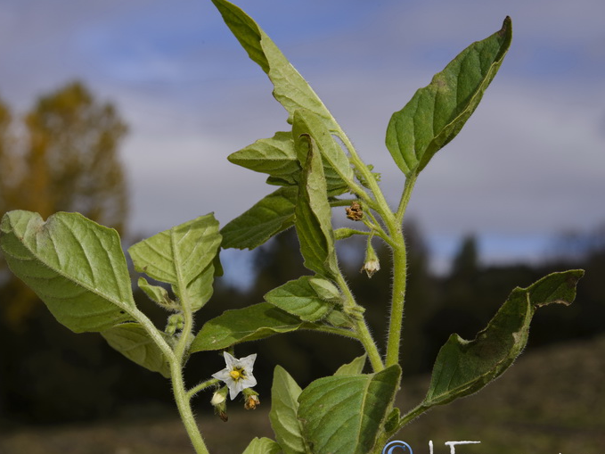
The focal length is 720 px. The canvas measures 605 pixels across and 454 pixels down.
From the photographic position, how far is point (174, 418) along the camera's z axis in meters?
14.3

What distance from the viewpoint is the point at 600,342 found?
13.2 meters

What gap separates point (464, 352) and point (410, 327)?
16.2m

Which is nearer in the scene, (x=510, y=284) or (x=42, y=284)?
(x=42, y=284)

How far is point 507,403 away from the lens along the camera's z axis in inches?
419

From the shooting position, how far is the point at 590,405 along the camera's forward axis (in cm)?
985

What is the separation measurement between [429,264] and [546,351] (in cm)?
598

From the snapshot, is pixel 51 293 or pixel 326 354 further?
pixel 326 354

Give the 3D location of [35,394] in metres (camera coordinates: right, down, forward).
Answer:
(-5.60, 3.51, 14.87)

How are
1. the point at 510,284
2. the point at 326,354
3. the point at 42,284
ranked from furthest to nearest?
the point at 510,284 → the point at 326,354 → the point at 42,284

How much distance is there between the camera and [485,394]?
38.5ft

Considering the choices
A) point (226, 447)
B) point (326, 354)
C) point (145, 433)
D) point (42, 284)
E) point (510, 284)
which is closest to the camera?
point (42, 284)

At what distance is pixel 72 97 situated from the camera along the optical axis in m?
16.0

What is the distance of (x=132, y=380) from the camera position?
614 inches

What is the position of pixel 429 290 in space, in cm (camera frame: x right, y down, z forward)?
(341, 169, 1921)

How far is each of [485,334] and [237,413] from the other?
14814 millimetres

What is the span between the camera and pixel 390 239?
504 mm

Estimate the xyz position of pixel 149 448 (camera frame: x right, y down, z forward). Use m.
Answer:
(-2.18, 3.14, 10.09)

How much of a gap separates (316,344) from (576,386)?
5.80 metres

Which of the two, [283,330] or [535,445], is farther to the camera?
[535,445]

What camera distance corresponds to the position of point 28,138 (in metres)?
14.4

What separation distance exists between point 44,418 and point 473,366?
1594 cm

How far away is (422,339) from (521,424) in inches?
304
